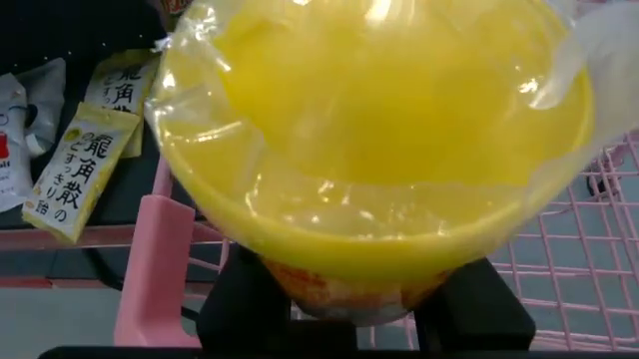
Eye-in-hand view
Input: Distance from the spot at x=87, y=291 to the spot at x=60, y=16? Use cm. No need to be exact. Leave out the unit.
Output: 84
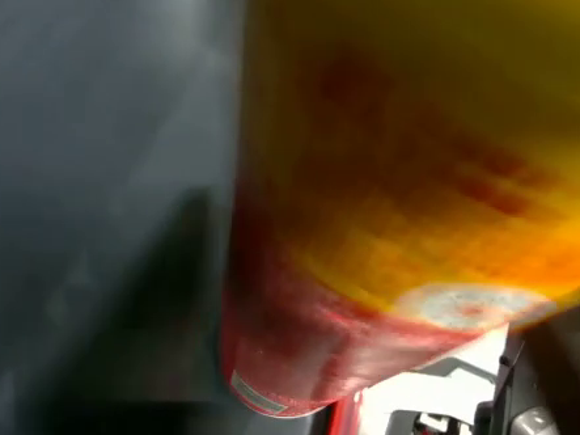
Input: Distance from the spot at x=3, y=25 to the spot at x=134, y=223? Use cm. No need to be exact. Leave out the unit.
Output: 18
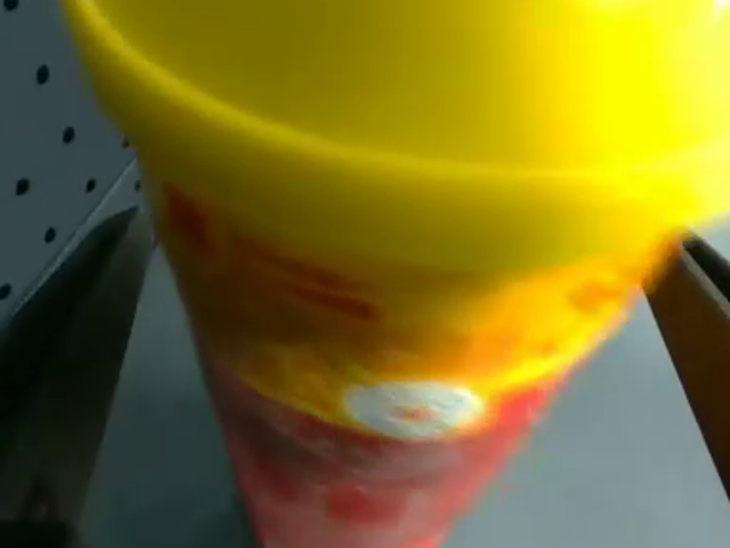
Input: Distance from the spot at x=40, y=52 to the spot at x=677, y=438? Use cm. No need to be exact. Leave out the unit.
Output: 27
